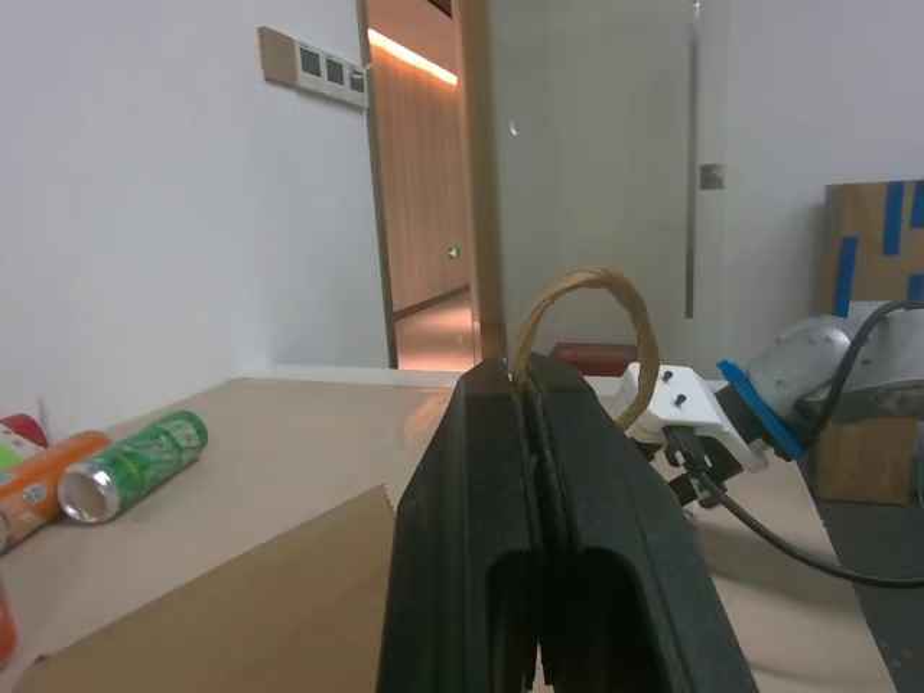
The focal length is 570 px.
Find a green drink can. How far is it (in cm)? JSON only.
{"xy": [104, 484], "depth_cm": 47.2}
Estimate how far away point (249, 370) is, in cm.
94.8
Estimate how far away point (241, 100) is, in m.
0.92
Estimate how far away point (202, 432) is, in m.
0.59
